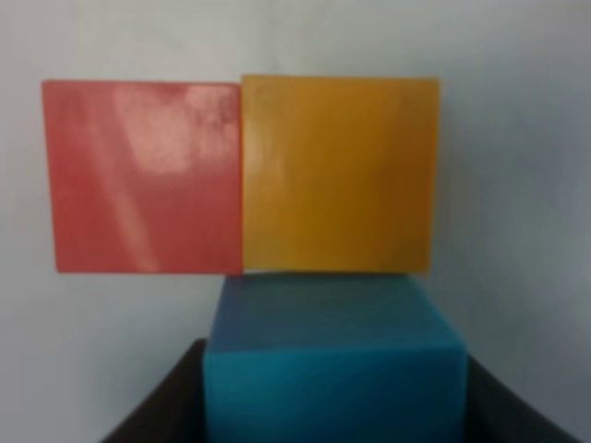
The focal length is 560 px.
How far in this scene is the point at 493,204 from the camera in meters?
0.159

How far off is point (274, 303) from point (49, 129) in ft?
0.200

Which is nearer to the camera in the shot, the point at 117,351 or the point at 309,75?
the point at 117,351

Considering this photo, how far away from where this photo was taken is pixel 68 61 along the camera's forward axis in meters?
0.152

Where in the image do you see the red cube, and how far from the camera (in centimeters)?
[146,175], 12.3 centimeters

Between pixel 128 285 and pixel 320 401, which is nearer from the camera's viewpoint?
pixel 320 401

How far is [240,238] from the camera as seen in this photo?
0.125 meters

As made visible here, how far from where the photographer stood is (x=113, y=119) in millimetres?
121

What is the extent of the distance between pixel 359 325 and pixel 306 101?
1.87 inches

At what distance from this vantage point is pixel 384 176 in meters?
0.122

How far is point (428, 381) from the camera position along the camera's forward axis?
0.103 metres

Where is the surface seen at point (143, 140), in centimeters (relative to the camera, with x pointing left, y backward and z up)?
(3.3, -12.2, 1.8)

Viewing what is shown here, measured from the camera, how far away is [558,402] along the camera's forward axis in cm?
9.5

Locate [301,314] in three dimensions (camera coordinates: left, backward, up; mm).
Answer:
(-1, -116, -19)

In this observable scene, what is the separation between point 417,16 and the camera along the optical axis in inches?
5.92

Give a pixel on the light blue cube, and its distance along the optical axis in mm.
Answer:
(332, 356), 101 mm

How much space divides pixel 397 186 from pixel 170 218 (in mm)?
50

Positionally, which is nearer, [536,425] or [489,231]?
[536,425]

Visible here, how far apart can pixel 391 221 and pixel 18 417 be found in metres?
0.127

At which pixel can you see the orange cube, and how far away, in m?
(340, 173), 0.121 m
